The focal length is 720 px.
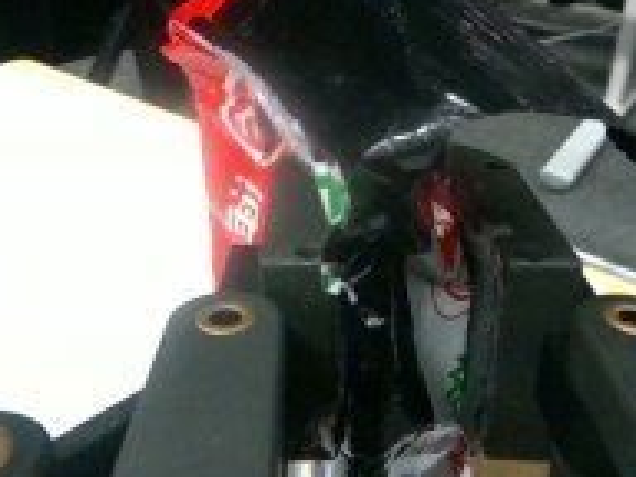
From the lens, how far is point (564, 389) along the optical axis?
0.252 ft

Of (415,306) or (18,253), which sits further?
(18,253)

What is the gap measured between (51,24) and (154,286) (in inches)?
50.86

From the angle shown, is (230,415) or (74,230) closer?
(230,415)

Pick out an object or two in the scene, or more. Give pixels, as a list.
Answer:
- crumpled packet (369, 57)

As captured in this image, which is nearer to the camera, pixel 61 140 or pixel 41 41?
pixel 61 140

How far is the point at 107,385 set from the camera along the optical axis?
404 millimetres

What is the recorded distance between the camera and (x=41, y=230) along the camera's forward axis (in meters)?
0.507

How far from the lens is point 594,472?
71 mm

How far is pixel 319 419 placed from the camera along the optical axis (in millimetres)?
82

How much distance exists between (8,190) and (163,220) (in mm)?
134

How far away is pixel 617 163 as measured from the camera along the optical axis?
157.3 centimetres

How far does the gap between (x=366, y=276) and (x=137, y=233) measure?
0.437 meters

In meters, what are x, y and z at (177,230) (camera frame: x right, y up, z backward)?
(-0.097, 0.006, -0.499)

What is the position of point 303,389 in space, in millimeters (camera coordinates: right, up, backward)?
(-2, -16, -80)

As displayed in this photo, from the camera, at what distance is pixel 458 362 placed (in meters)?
0.087

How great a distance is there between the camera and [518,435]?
0.084m

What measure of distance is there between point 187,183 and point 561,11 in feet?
6.067
